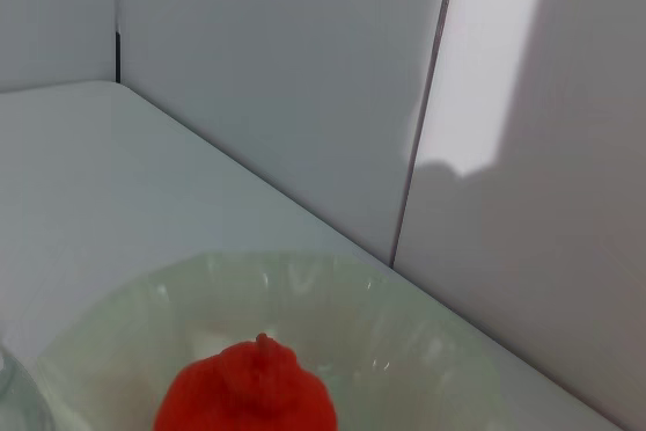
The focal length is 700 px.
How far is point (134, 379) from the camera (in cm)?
34.9
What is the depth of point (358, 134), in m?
0.522
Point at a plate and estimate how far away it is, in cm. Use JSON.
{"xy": [441, 360], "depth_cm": 37.8}
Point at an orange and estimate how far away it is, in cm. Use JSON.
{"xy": [246, 391], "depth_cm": 30.2}
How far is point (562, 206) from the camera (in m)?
0.415
